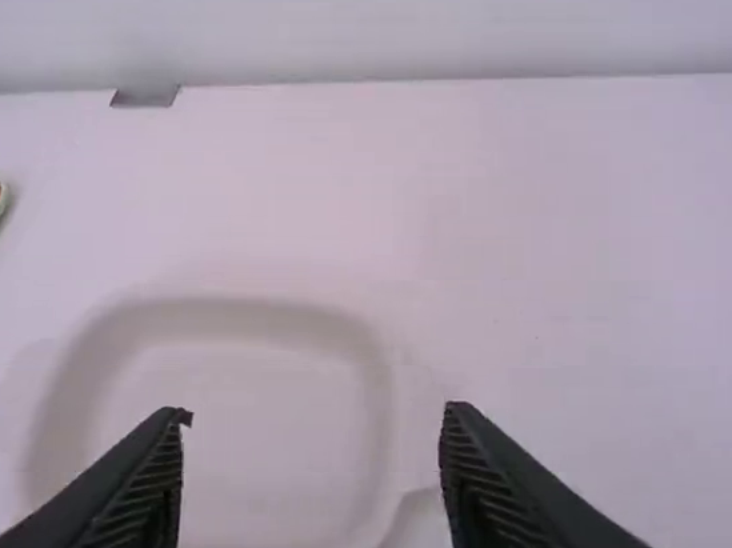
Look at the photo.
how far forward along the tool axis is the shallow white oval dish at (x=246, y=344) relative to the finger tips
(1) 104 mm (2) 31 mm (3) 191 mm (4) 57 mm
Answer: 3
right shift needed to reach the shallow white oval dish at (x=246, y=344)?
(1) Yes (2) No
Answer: 2
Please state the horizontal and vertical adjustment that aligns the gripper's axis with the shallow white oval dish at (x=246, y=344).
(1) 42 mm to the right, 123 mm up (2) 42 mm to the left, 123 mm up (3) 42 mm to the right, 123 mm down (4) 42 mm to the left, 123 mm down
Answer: 4
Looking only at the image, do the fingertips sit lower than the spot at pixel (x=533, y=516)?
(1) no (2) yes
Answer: 1
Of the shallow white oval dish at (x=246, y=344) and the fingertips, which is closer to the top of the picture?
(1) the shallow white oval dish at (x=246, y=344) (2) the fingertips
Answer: 1
